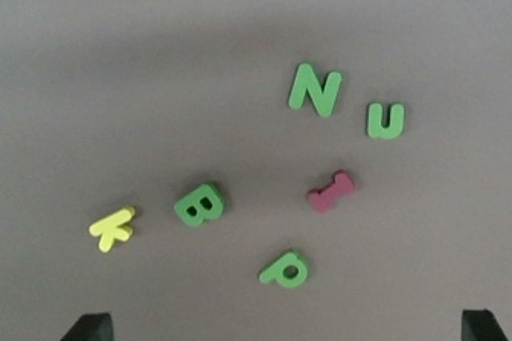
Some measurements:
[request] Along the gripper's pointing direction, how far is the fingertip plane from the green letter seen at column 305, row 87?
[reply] 23.5 cm
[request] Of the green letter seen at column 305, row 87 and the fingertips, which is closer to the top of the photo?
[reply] the green letter seen at column 305, row 87
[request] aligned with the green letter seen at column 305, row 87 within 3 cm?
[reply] no
